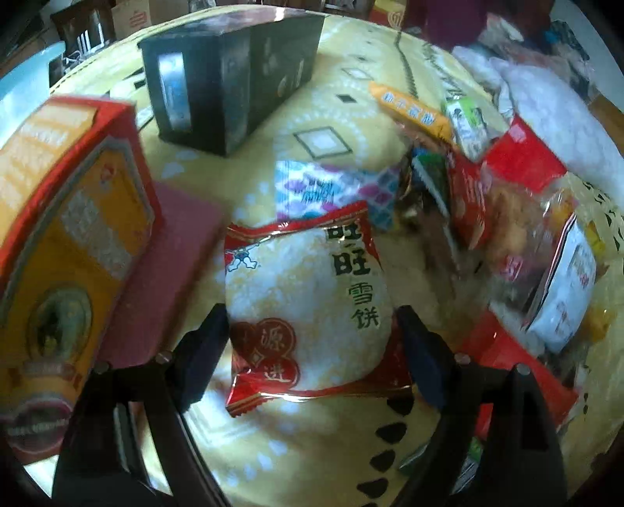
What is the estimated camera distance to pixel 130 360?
0.250ft

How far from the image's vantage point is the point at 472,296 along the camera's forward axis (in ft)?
0.412

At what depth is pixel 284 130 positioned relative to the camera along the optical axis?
17.8 centimetres

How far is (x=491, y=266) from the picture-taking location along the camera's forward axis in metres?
0.126

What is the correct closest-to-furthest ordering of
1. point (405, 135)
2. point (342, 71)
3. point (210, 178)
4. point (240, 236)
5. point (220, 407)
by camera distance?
point (220, 407)
point (240, 236)
point (210, 178)
point (405, 135)
point (342, 71)

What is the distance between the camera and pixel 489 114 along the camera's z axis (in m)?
0.346

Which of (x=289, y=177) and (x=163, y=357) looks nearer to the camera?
(x=163, y=357)

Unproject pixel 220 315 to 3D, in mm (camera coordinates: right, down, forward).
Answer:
(-38, 29, 96)

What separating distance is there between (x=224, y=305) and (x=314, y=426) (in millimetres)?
73

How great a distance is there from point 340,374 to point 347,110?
0.742 feet

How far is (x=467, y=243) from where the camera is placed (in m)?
0.123

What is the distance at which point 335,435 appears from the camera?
0.088 meters

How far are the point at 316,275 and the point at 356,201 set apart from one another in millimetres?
55

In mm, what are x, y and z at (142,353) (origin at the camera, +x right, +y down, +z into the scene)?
(-74, 47, 80)

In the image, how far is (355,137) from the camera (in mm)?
187

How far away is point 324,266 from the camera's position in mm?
103

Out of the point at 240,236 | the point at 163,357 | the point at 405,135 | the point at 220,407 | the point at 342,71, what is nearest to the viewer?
the point at 163,357

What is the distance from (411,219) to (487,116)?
0.447 metres

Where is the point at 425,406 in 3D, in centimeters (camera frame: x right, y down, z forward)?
(6.5, 8.7, 9.9)

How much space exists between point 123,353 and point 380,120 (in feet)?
0.884

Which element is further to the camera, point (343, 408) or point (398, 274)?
point (398, 274)

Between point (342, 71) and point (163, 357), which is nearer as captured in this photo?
point (163, 357)
